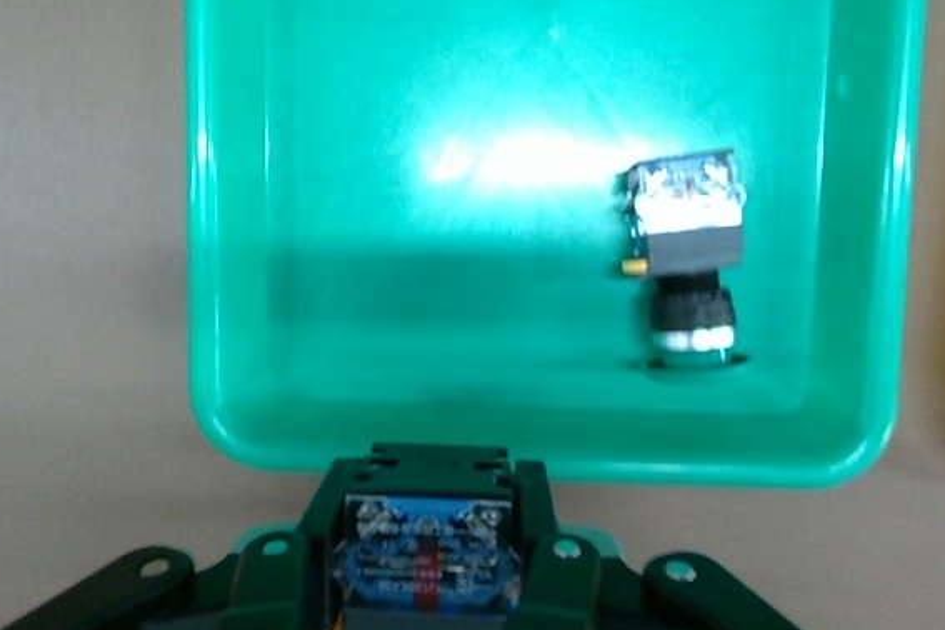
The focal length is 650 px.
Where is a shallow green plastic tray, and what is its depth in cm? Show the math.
Location: (437, 49)
Edge pixels: (190, 173), (909, 173)
Size in pixels = 909 - 190 = 719 px
True size ≈ 24.7 cm
Depth = focal length × true size / size in pixels = 650 × 24.7 / 719 = 22.3 cm
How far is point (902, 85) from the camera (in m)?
0.215
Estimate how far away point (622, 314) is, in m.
0.247
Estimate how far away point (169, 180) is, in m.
0.252
